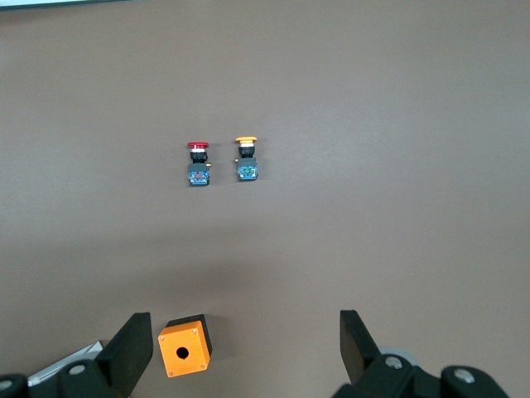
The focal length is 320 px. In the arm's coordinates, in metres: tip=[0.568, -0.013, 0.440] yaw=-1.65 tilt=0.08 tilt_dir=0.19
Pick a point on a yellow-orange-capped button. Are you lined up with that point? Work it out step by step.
Yellow-orange-capped button: pixel (247, 158)
Spot straight below the gripper: (264, 223)
Gap right in the picture ≈ -0.029 m
Gap up in the picture ≈ 0.119 m
Picture right, in the arm's axes = (cos(yaw), sin(yaw)) = (cos(-1.65), sin(-1.65)) = (-0.079, -0.997)
Picture up, in the arm's axes = (-sin(yaw), cos(yaw)) = (0.997, -0.079)
Move = gap right × picture right + gap up × picture up = -0.029 × (-0.079, -0.997) + 0.119 × (0.997, -0.079) = (0.121, 0.020) m
Target = tip + move = (0.568, -0.013) + (0.121, 0.020) = (0.689, 0.007) m
Length of the move = √(0.121² + 0.020²) = 0.123 m
Lined up (within 0.02 m)? 0.123 ≥ 0.02, so no
